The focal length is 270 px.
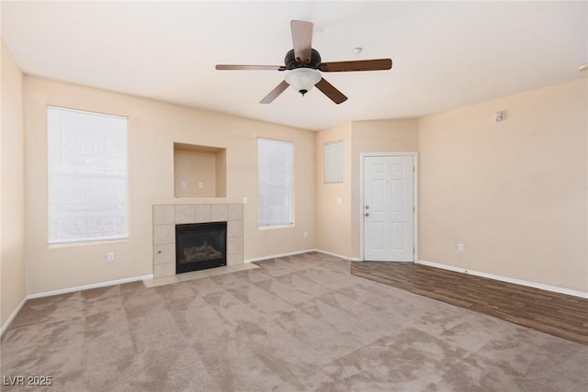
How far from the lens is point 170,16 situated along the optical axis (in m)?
2.26

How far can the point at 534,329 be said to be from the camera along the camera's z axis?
102 inches

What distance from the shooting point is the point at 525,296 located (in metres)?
3.45

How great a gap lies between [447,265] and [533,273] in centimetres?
117

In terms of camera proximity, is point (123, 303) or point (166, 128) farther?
point (166, 128)

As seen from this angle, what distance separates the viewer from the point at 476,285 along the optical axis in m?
3.85

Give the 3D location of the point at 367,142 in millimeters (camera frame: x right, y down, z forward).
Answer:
(1474, -1075, 5379)

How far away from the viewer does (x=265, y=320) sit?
2.77 metres

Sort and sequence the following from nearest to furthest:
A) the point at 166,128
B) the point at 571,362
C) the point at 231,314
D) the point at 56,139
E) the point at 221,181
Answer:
the point at 571,362 < the point at 231,314 < the point at 56,139 < the point at 166,128 < the point at 221,181

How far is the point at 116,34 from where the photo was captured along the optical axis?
99.0 inches

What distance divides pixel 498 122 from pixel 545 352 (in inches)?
130

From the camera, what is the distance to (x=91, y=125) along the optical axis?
3801 mm

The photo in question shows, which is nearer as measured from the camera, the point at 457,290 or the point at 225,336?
the point at 225,336

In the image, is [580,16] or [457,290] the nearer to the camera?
[580,16]

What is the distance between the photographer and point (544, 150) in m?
3.72

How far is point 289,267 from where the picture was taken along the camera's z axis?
484 centimetres

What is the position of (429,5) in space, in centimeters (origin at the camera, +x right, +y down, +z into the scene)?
(109, -153, 214)

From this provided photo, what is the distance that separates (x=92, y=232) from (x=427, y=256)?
18.3 ft

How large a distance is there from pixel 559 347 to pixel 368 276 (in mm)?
2270

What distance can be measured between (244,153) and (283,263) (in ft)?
7.41

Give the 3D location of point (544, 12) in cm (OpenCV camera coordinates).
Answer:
(207, -152, 220)

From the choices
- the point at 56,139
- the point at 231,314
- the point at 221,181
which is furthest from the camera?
the point at 221,181

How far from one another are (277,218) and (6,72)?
4.37m
